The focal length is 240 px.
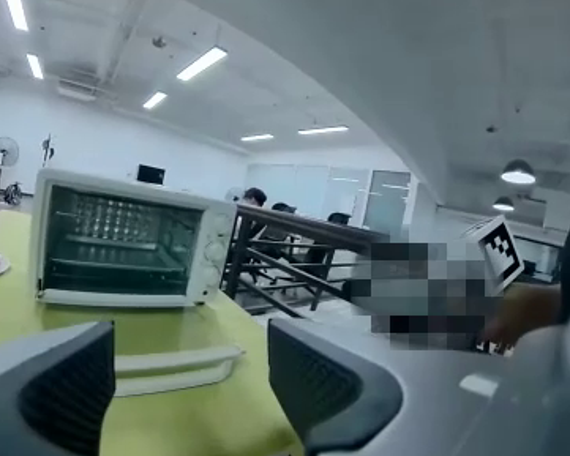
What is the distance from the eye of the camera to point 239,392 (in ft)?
1.097

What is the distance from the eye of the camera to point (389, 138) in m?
2.964

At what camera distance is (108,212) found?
1.751 feet

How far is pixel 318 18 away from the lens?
1405 millimetres

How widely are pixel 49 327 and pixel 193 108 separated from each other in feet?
20.662

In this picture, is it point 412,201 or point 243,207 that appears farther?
point 412,201

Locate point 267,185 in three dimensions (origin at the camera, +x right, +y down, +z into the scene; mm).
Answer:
(-426, -1114, 6236)

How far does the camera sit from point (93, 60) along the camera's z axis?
303.1 cm

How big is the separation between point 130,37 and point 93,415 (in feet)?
15.413

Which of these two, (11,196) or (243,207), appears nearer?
(243,207)

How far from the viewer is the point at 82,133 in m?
3.867

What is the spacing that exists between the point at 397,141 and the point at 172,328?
11.016 feet

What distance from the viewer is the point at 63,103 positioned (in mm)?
3370

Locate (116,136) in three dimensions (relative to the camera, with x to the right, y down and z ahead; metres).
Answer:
(-3.967, -2.256, 4.470)

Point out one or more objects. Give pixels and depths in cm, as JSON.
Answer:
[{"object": "oven", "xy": [130, 242], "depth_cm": 59.6}, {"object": "handle", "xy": [171, 365], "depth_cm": 27.5}]

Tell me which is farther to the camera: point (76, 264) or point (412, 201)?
point (412, 201)

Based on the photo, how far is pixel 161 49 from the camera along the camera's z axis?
3240 millimetres

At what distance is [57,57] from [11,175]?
2.895m
